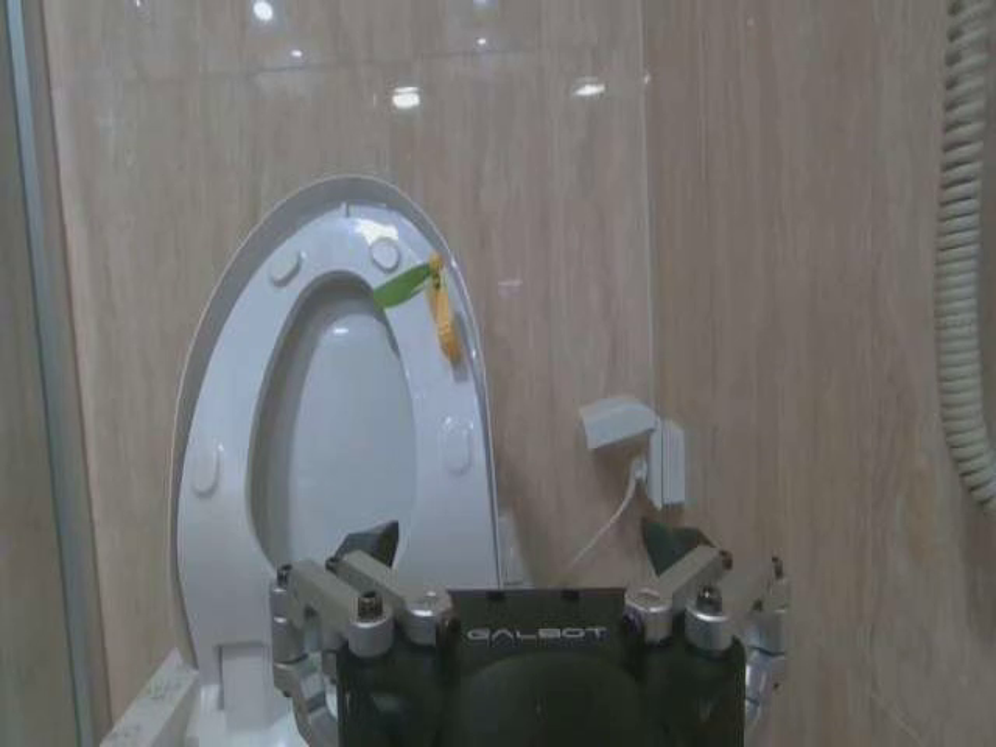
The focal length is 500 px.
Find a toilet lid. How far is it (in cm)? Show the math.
Pixel: (330, 420)
Edge pixels: (175, 435), (487, 417)
Size in the image = sqrt((487 - 175)^2 + (435 - 417)^2) = 313 px
Real size: about 37.0 cm
Depth = focal length * real size / size in the image = 500 * 37.0 / 313 = 59.1 cm
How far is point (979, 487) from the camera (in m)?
0.28
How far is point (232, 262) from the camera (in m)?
0.64
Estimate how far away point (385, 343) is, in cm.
66.2
